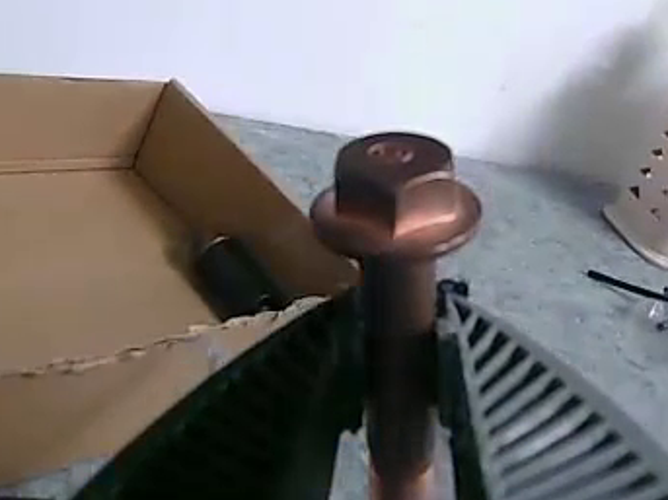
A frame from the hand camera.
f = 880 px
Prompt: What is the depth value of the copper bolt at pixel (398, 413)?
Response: 12 centimeters

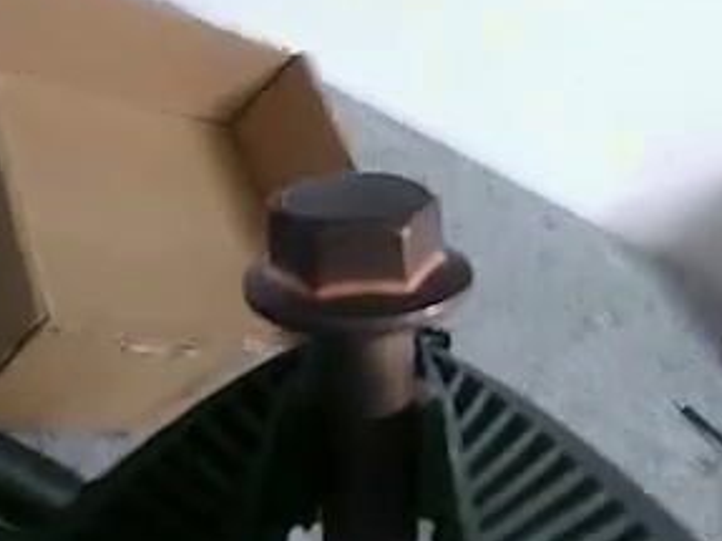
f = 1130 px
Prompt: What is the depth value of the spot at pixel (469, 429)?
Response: 11 centimeters

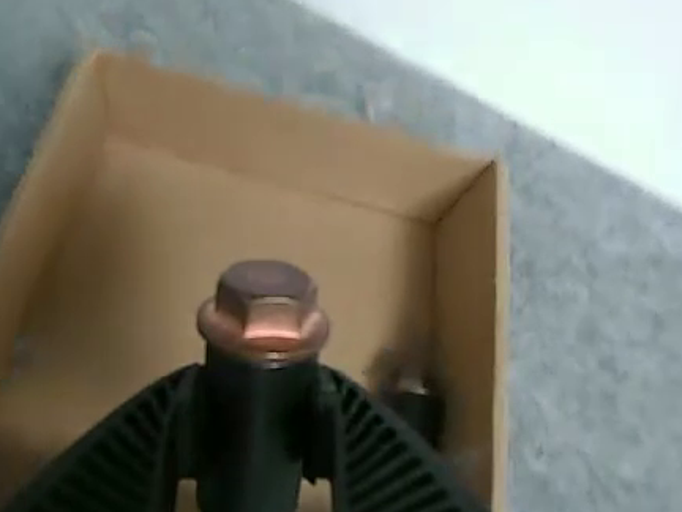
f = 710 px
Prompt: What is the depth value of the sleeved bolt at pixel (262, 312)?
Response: 11 centimeters

